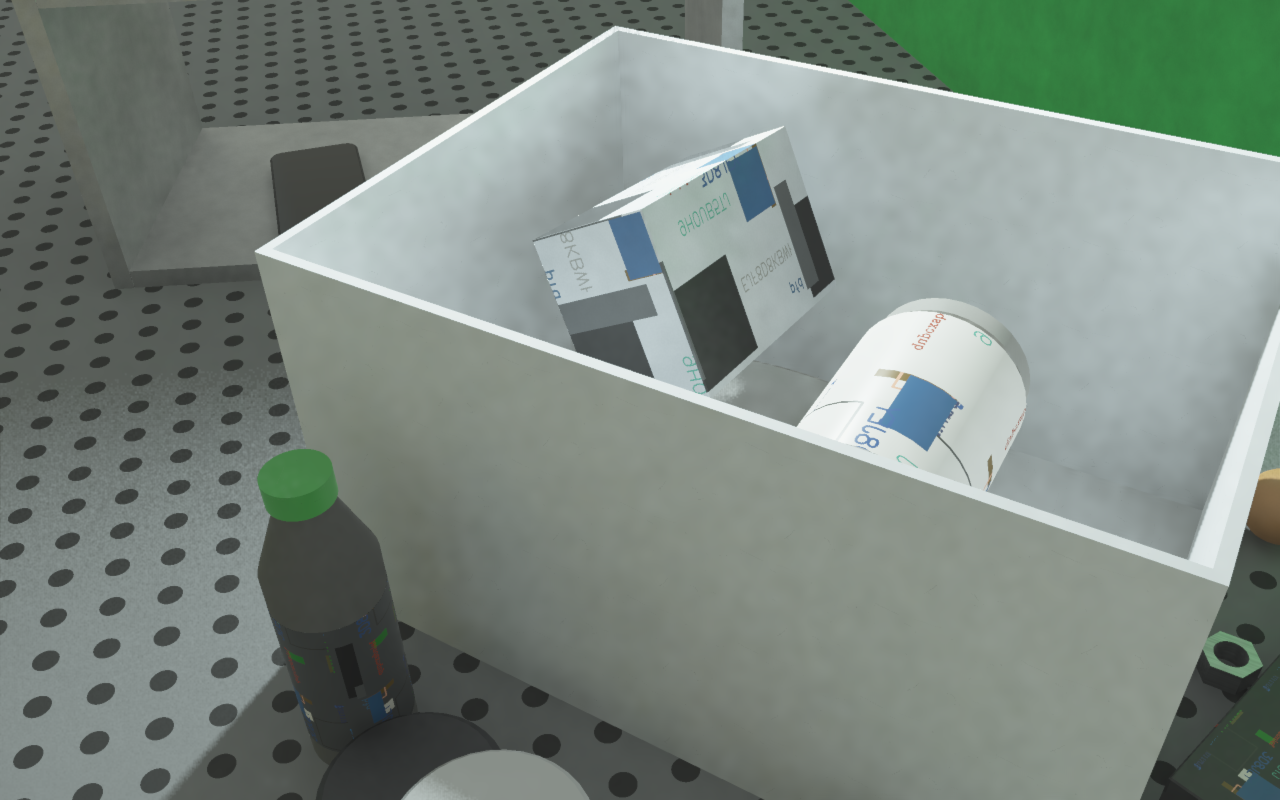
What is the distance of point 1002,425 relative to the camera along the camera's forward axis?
1.682ft

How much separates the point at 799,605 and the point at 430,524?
7.73 inches

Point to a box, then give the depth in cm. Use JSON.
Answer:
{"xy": [692, 265], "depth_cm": 55.2}

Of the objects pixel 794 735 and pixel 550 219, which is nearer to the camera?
pixel 794 735

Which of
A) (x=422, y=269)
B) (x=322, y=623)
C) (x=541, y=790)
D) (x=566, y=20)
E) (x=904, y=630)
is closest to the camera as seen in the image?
(x=541, y=790)

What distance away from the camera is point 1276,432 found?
2.416 ft

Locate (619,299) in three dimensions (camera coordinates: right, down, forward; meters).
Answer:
(-0.010, -0.047, 0.551)

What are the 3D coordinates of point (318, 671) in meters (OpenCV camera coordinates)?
(-0.141, 0.119, 0.513)

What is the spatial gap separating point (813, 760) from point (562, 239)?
0.26 metres

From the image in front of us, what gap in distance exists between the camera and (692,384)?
0.55 m

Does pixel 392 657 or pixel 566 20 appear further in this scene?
pixel 566 20

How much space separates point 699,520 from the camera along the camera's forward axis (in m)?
0.46

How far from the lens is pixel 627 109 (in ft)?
2.41

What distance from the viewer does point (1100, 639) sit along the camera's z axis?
38.3cm

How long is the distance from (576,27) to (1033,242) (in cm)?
79.9

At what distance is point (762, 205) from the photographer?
61.3 cm

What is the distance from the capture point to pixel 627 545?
0.49 metres

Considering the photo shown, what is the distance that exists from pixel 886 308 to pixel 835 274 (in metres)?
0.04
